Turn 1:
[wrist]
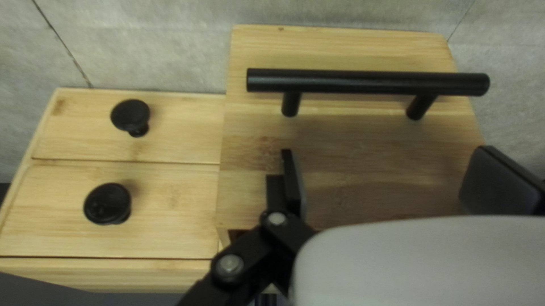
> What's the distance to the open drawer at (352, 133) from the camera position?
approximately 0.175 m
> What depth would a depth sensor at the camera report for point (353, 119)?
approximately 0.179 m
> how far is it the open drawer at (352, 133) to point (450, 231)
approximately 0.101 m
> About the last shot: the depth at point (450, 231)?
approximately 0.079 m
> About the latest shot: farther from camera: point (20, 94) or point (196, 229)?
point (20, 94)
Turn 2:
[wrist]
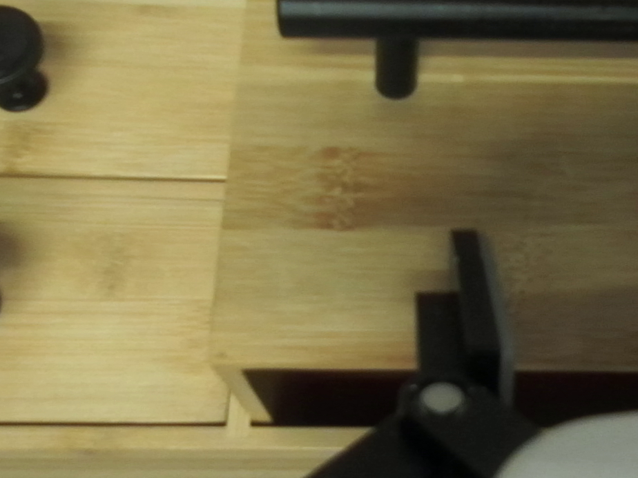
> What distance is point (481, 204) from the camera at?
approximately 0.170 m
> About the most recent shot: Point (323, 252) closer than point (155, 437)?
yes
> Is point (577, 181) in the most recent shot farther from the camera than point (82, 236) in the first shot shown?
no
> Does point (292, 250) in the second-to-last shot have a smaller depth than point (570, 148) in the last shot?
yes
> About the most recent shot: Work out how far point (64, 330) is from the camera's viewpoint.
approximately 0.217 m
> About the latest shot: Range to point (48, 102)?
approximately 0.253 m
